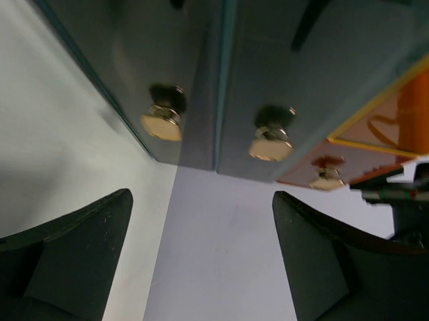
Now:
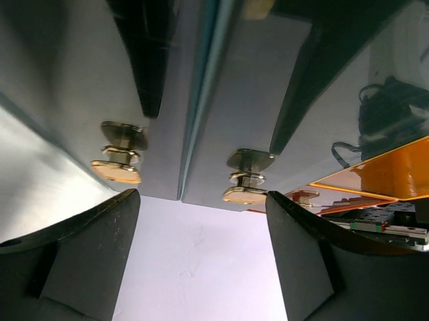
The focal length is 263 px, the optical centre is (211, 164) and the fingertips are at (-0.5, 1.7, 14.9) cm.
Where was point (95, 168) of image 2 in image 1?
[144, 122]
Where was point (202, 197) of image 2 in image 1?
[235, 167]
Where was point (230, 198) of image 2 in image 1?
[256, 154]
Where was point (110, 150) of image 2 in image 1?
[155, 107]
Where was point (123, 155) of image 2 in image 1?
[167, 111]
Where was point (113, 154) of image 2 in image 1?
[158, 111]
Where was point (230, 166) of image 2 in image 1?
[257, 124]
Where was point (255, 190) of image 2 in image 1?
[280, 140]
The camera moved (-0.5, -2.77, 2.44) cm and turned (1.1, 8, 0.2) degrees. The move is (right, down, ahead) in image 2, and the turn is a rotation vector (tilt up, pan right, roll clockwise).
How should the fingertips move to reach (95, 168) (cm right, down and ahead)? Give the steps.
Match in image 1: (144, 122)
Lens distortion: small
With the camera's turn undone = (144, 122) rotated by (-1.1, -8, -0.2) degrees = (103, 126)
Disparity in y = 126 − 168 = -42 px
Pixels from centre = 126 − 164 = -38 px
Depth = (focal length × move down − pixels from centre × move ahead) / disparity = (263 × (-2.77) − (-38) × 2.44) / (-42) = (-728.51 − (-92.72)) / (-42) = -635.79 / (-42) = 15.1 cm
Right of the camera = (x − centre x) × depth / focal length = (95 − 211) × 15.1 / 263 = -6.7 cm
Down from the camera = (y − centre y) × depth / focal length = (168 − 164) × 15.1 / 263 = 0.2 cm
From the fingertips = (right, down, depth) − fingertips = (-6.7, 0.2, 15.1) − (-0.5, 1.7, 14.9) = (-6.2, -1.5, 0.2) cm
Is that point where the fingertips would close? no
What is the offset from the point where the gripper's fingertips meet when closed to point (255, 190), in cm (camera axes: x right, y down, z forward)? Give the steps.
Match in image 1: (280, 140)
Lens distortion: small
With the camera's turn undone = (280, 140) rotated by (-1.1, -8, -0.2) degrees = (242, 145)
Disparity in y = 145 − 190 = -45 px
Pixels from centre = 145 − 164 = -19 px
Depth = (focal length × move down − pixels from centre × move ahead) / disparity = (263 × (-2.77) − (-19) × 2.44) / (-45) = (-728.51 − (-46.36)) / (-45) = -682.15 / (-45) = 15.2 cm
Right of the camera = (x − centre x) × depth / focal length = (255 − 211) × 15.2 / 263 = 2.5 cm
Down from the camera = (y − centre y) × depth / focal length = (190 − 164) × 15.2 / 263 = 1.5 cm
From the fingertips = (right, down, depth) − fingertips = (2.5, 1.5, 15.2) − (-0.5, 1.7, 14.9) = (3.0, -0.2, 0.3) cm
Is that point where the fingertips would close? maybe
